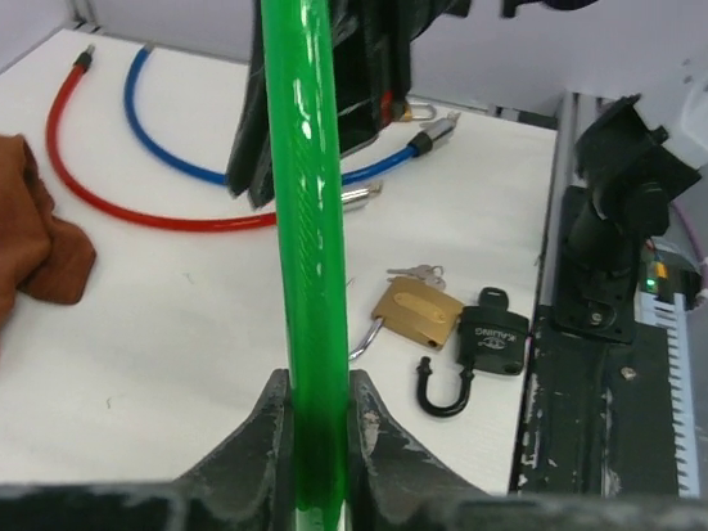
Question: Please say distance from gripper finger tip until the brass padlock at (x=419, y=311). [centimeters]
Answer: 33.7

